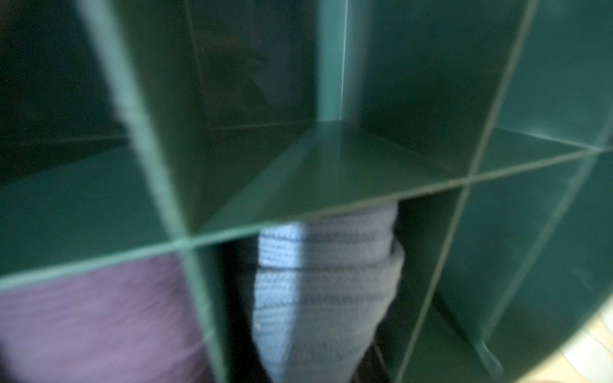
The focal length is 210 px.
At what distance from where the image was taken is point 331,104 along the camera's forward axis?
0.104 m

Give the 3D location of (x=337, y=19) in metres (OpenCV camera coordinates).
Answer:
(0.010, -0.065, 0.090)

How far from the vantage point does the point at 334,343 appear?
5.5 cm

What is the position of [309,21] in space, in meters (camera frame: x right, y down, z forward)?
(-0.002, -0.062, 0.086)

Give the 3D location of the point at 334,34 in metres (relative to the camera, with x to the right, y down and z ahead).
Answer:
(0.009, -0.060, 0.091)

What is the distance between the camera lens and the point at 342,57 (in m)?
0.096

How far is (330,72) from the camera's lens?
98mm

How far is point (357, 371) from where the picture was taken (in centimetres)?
7.4

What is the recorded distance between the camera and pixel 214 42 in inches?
3.12

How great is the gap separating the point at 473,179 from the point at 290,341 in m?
0.062

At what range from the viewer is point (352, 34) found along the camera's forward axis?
9.1 centimetres

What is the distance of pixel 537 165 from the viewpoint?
0.066m

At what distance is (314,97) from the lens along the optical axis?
0.100m
